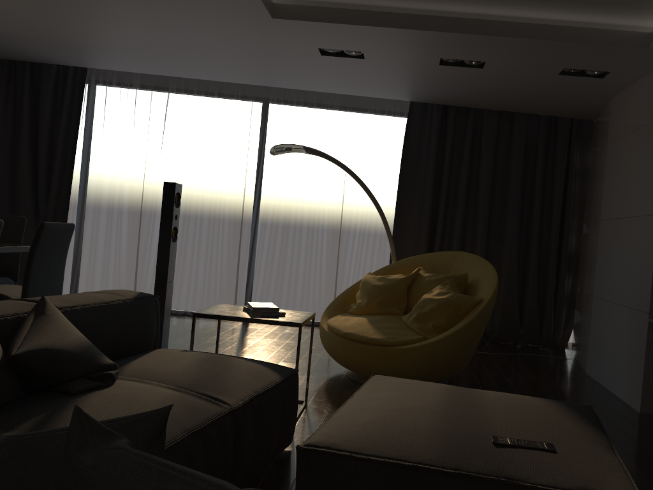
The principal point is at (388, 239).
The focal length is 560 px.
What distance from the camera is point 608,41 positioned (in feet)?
12.5

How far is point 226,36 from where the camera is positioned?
4344 millimetres

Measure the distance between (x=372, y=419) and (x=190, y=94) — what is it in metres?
5.17

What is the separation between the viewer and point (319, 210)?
20.7ft

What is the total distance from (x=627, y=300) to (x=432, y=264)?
1558mm

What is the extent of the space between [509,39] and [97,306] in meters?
3.04

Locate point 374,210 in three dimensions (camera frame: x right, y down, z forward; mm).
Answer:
(-160, -330, 6352)

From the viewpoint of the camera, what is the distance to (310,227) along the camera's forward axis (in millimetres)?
6309

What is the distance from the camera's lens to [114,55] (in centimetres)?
516

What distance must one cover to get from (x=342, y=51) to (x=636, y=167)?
2521 mm

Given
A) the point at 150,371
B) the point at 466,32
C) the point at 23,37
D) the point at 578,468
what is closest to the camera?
the point at 578,468

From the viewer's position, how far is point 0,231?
3222 mm

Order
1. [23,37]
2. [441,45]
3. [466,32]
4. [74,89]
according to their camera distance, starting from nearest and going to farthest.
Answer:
[466,32]
[441,45]
[23,37]
[74,89]

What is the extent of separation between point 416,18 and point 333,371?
2.65 m

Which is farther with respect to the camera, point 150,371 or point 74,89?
point 74,89

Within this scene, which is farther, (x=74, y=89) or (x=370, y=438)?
(x=74, y=89)

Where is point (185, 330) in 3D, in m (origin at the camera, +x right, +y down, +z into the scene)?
(-1.94, 0.87, 5.37)

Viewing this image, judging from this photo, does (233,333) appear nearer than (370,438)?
No

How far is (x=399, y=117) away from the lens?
20.9 feet

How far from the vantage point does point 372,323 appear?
13.4ft

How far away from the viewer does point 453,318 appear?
3887 mm

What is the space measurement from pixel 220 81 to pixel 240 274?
7.03 feet

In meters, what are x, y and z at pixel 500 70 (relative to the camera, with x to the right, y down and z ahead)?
(0.92, -1.37, 4.56)
